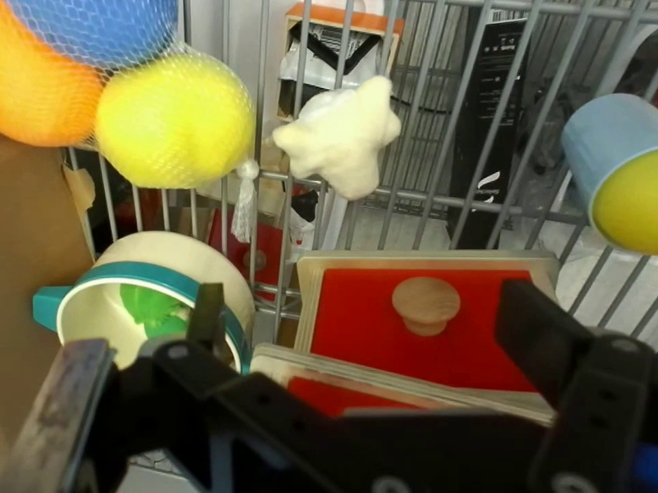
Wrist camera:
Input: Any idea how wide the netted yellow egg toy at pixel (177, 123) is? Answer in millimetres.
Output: ~79 millimetres.
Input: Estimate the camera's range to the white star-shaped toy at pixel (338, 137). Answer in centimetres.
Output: ~24.0 centimetres.
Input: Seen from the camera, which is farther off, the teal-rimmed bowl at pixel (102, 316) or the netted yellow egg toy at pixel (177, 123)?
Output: The teal-rimmed bowl.
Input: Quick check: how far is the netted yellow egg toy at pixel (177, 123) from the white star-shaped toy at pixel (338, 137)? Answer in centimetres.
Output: ~7.6 centimetres.
